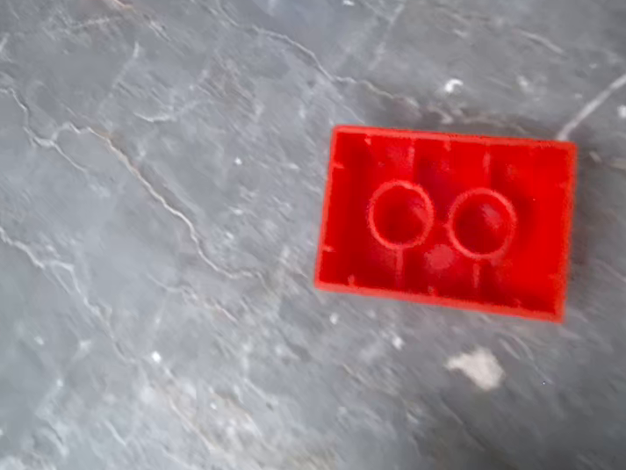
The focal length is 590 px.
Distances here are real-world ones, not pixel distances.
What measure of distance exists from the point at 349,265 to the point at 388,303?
2.2 cm

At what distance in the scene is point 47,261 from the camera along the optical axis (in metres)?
0.163

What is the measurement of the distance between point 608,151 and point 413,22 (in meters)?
0.054

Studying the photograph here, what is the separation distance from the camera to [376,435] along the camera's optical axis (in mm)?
134

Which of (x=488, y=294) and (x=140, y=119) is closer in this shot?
(x=488, y=294)

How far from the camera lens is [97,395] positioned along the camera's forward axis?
0.506 feet

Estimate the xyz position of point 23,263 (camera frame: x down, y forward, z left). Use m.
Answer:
(0.007, 0.165, 0.078)

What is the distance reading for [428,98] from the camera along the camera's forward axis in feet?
0.457

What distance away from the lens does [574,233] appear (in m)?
0.127

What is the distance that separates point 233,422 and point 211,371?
0.013m

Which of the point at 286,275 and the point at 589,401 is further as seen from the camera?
the point at 286,275

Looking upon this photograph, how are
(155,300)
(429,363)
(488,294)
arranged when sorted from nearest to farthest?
(488,294), (429,363), (155,300)

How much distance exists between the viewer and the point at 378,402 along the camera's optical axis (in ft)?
0.443

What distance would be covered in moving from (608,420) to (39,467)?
13.7 cm

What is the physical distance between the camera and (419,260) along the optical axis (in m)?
0.117

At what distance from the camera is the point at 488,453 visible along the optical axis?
0.418ft

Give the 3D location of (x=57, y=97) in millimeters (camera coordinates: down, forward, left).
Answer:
(-36, 168, 70)

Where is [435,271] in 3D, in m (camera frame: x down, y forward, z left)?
(0.007, 0.116, -0.025)

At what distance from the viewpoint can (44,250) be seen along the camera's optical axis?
0.163 m

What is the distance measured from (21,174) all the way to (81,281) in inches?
1.36

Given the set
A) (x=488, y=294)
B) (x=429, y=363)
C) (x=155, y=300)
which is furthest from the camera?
(x=155, y=300)

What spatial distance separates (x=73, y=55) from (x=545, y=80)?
12.6 cm

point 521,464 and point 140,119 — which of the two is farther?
point 140,119
